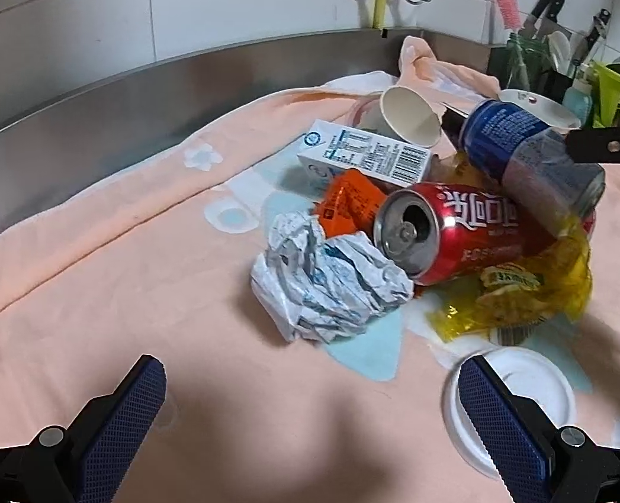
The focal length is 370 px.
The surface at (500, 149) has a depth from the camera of 9.1 inches.
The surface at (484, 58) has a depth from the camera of 25.7 inches.
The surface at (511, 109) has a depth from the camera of 9.1 inches.
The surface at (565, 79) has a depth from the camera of 24.3 inches.
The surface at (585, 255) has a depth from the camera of 7.4 inches.
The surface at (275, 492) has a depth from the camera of 6.1 inches.
